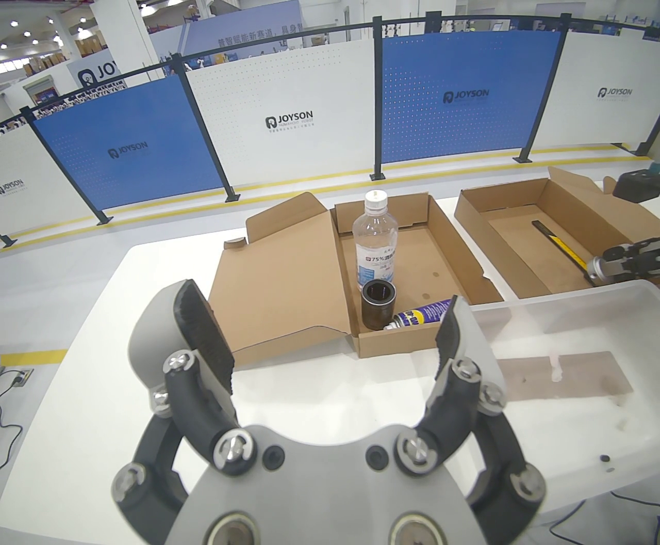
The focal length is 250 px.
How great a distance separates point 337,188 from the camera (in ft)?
7.572

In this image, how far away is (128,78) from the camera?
1786 mm

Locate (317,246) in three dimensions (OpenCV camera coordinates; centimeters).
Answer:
(-1.3, -6.8, 46.4)

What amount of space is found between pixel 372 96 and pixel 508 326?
7.437 ft

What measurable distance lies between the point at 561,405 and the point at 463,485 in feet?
0.548

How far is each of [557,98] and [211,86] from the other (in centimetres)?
291.7

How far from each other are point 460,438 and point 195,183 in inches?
113.22

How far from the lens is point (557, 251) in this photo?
0.459 metres

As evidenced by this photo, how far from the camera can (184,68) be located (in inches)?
68.94

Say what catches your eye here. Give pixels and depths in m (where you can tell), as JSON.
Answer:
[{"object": "upright plastic bottle", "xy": [375, 243], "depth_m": 0.350}, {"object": "clear bin", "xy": [568, 309]}, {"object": "black cylinder", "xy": [377, 303], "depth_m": 0.347}, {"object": "small spray can", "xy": [421, 317], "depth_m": 0.355}]

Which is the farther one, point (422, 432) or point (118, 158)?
point (118, 158)

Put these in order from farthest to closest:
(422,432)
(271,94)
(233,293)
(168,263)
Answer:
(271,94) → (168,263) → (233,293) → (422,432)

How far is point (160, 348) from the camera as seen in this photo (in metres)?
0.093

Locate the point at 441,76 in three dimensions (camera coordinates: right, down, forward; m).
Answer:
(0.916, -1.632, 1.854)

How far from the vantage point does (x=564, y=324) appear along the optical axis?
33.9cm

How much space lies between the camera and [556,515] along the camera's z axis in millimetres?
223

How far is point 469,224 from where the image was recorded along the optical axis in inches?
19.82

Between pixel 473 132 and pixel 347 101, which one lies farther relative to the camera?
pixel 473 132
